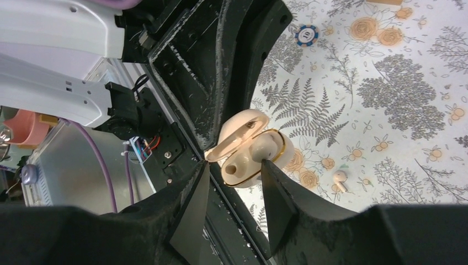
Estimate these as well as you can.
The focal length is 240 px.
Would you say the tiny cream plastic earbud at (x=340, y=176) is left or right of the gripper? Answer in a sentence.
Pretty sure it's right.
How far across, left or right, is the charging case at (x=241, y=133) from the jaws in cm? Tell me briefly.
0.4 cm right or so.
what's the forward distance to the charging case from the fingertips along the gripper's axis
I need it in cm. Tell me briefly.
2.2 cm.
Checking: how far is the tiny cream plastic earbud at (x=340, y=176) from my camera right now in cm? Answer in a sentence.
The camera is 35.6 cm from the tiny cream plastic earbud at (x=340, y=176).
